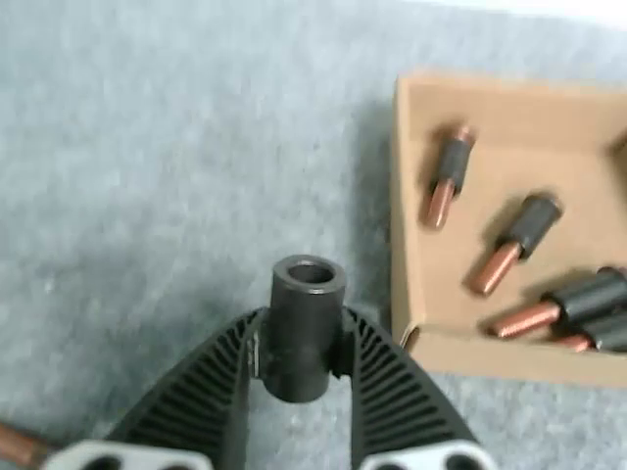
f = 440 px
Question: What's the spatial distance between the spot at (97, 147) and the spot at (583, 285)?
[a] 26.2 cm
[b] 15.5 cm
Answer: a

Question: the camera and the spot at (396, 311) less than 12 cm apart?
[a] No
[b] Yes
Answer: a

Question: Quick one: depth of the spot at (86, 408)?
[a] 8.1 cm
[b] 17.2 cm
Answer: b

